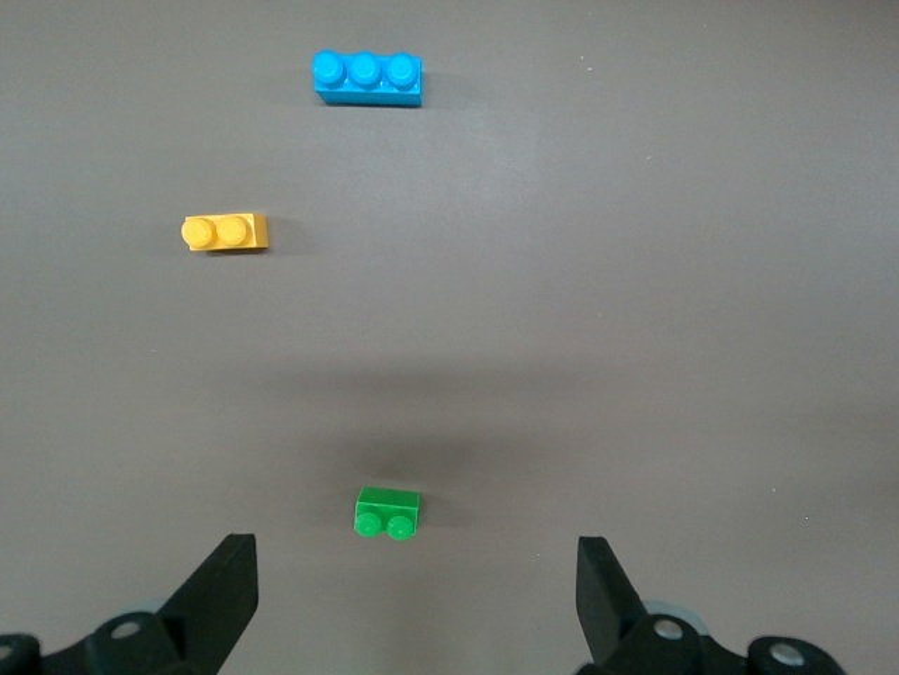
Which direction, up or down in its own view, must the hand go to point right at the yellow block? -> Up.
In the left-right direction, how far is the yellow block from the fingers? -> 190 millimeters to the left.
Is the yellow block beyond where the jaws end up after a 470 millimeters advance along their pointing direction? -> Nope.
